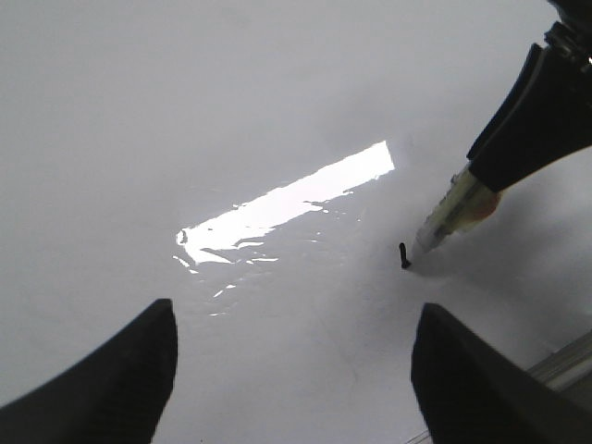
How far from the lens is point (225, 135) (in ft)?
1.12

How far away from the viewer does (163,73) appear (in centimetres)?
36.3

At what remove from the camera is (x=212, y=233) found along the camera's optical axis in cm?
30.3

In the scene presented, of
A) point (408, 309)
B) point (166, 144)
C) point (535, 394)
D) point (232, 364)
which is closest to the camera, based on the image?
point (535, 394)

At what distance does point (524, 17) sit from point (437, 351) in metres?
0.43

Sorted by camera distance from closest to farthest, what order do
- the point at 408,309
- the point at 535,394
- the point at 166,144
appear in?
the point at 535,394
the point at 408,309
the point at 166,144

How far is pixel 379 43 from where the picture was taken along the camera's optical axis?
0.40 metres

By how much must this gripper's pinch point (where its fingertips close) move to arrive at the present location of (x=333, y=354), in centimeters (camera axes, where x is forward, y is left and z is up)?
(15.5, -2.2, -5.7)

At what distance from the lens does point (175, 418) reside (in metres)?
0.25

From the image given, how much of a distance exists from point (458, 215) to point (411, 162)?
0.08 m

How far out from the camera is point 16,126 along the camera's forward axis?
0.33 meters

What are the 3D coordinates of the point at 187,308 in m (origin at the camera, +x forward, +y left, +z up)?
(0.279, 0.067, -0.064)

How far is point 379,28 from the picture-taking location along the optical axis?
0.41 m

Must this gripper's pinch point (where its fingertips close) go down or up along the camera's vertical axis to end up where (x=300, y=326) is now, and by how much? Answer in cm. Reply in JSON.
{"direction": "down", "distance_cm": 4.2}

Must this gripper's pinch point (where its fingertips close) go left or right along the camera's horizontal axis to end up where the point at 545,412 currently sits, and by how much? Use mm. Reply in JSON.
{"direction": "right", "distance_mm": 38}

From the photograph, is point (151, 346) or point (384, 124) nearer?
point (151, 346)

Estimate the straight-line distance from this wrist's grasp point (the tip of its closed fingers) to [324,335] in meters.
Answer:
0.17

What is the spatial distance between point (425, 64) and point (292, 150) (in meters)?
0.15

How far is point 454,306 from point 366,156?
0.12 m

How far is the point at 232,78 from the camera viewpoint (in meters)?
0.37

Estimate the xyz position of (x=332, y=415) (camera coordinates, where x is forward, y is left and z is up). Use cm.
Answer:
(25.7, -2.0, -11.8)

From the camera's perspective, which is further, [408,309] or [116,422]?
[408,309]

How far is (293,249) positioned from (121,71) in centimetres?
19.9

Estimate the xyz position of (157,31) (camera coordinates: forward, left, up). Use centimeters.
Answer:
(38.2, 11.5, 14.3)

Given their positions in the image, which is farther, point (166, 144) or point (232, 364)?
point (166, 144)

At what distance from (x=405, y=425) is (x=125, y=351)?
219mm

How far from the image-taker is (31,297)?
0.28 metres
